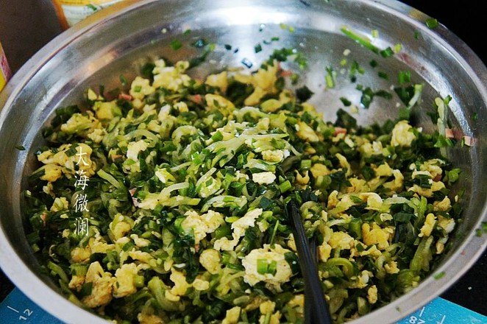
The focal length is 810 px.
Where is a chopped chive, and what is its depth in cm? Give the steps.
Position in the image: (360, 40)
Edge pixels: (340, 28), (379, 51)
Size in pixels = √((379 - 340)² + (51 - 28)²) = 45 px
True size ≈ 3.2 cm
Distance from the camera = focal length · true size / size in pixels = 810 · 3.2 / 45 = 57.6 cm
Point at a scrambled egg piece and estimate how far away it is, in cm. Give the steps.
Position in the image: (67, 162)
Edge pixels: (40, 168), (90, 159)
Size in pixels = √((90 - 40)² + (168 - 159)²) = 51 px
True size ≈ 3.3 cm
Distance from the camera = focal length · true size / size in pixels = 810 · 3.3 / 51 = 52.4 cm
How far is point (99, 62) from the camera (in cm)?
56.2
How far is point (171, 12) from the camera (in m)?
0.58
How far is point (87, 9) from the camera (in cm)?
57.1
